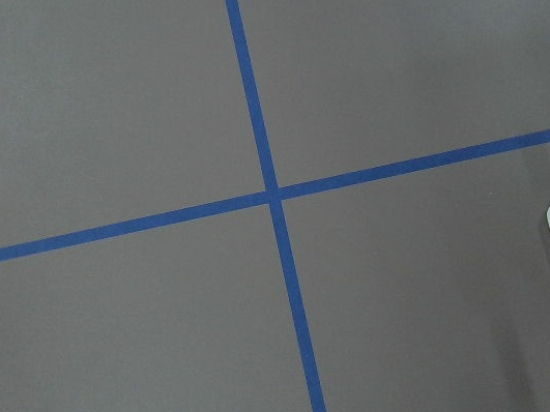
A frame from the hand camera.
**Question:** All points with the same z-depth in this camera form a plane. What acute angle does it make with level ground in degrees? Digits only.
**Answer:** 4

